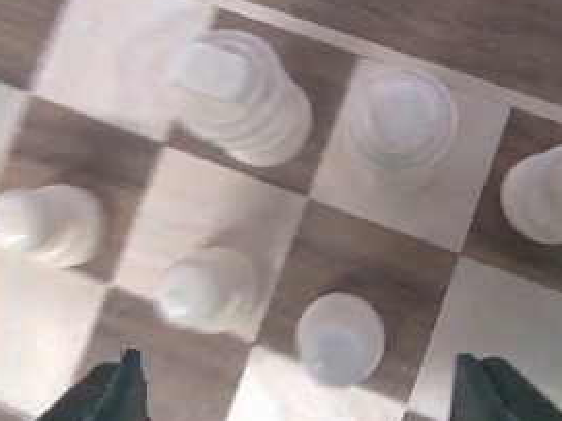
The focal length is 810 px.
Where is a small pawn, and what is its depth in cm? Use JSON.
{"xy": [341, 339], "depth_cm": 12.6}
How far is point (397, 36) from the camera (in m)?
0.159
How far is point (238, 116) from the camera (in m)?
0.111
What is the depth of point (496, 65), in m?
0.156
